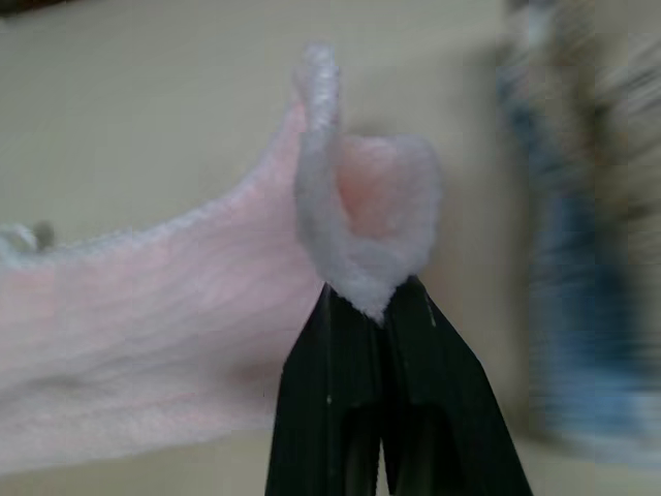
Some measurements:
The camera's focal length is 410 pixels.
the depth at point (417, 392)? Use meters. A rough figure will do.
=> 0.06
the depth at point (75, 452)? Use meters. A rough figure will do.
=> 0.15
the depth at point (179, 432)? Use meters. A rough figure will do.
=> 0.14
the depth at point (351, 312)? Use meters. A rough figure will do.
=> 0.07
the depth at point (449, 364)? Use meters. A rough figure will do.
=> 0.06
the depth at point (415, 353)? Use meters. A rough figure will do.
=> 0.06
